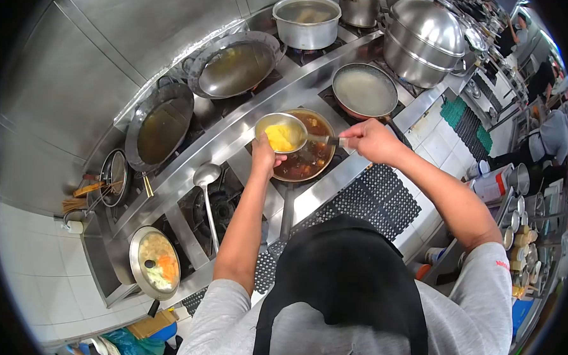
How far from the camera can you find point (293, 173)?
2.193 ft

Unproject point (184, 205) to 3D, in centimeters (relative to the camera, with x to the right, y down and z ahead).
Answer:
(-43.4, 12.3, 76.6)

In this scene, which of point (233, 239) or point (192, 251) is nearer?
point (233, 239)

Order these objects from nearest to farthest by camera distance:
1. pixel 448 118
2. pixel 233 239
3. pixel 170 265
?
pixel 233 239 → pixel 170 265 → pixel 448 118

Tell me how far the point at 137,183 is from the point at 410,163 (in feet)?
3.132

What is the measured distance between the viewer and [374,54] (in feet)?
3.080

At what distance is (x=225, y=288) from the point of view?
289 mm

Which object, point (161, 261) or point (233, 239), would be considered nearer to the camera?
point (233, 239)

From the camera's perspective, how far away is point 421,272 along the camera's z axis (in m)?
0.928

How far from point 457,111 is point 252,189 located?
7.578 feet

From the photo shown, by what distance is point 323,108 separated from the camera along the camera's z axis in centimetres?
79.2

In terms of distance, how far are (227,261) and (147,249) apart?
2.020 ft

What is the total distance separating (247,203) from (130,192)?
667 mm

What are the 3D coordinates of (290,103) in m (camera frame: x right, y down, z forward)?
(0.029, -0.330, 0.827)

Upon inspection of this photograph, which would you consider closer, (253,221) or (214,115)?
(253,221)

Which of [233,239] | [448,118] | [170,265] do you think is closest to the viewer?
[233,239]

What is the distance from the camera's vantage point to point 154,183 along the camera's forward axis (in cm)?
71.5

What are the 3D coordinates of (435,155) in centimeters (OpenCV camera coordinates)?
(138.4, -19.5, 137.8)

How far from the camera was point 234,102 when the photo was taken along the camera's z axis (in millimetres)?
727

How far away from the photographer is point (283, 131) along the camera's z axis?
0.614 meters

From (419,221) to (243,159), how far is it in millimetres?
1432

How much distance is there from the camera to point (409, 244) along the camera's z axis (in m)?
1.255

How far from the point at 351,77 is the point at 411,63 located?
1.100 feet
